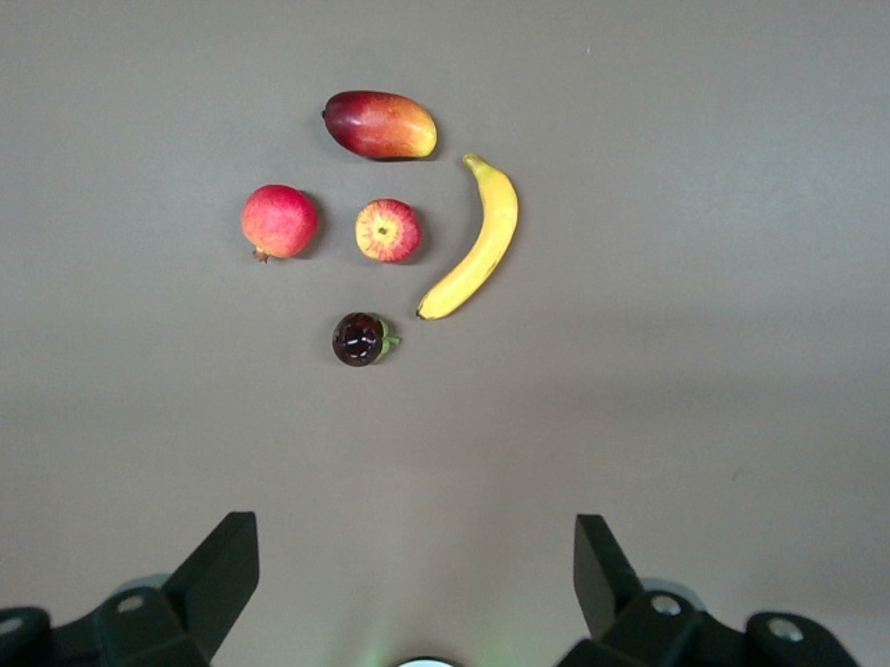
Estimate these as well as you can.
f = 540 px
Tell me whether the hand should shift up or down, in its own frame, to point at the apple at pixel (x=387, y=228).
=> Up.
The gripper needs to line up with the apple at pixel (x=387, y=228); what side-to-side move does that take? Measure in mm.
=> Left: 56 millimetres.
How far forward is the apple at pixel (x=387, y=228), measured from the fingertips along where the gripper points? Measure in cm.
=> 41.6 centimetres.
